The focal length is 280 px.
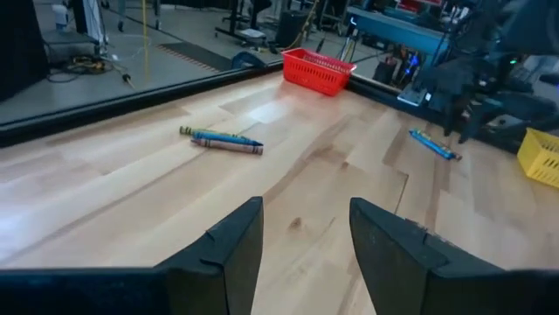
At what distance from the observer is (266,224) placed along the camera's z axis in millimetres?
271

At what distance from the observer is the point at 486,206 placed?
0.380m

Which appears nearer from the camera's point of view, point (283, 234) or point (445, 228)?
point (283, 234)

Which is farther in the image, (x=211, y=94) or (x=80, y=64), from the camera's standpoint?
(x=80, y=64)

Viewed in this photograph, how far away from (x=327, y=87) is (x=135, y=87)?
7.408 ft

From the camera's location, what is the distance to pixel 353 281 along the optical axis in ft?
0.780

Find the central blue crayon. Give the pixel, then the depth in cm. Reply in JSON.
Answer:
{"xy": [433, 143], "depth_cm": 50.2}

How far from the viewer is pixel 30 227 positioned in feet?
0.711

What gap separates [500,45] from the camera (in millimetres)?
385

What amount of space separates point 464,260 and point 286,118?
1.402ft

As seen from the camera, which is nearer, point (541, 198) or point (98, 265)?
point (98, 265)

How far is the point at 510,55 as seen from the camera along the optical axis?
38.3cm

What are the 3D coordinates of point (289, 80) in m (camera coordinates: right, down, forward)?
(0.017, -0.181, 0.639)

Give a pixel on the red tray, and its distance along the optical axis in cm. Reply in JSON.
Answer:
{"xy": [319, 71], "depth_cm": 60.0}

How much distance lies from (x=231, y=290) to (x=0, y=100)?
98.31 inches

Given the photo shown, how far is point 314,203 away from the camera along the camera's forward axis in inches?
12.25

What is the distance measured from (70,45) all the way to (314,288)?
3353mm

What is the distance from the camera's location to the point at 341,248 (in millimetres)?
266

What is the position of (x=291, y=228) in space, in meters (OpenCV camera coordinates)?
(0.009, 0.066, 0.273)
